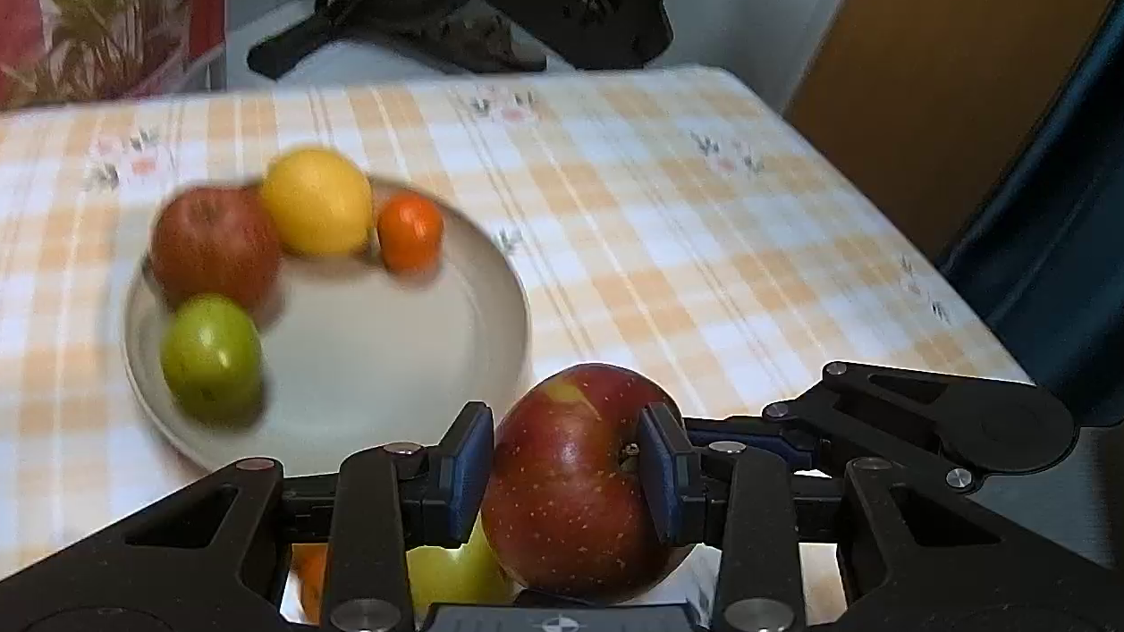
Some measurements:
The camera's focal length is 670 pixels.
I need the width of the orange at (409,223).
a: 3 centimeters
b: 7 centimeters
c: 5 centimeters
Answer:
a
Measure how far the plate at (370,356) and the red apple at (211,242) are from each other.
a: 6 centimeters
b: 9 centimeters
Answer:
b
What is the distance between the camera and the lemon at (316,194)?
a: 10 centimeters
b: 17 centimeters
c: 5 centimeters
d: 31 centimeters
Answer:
d
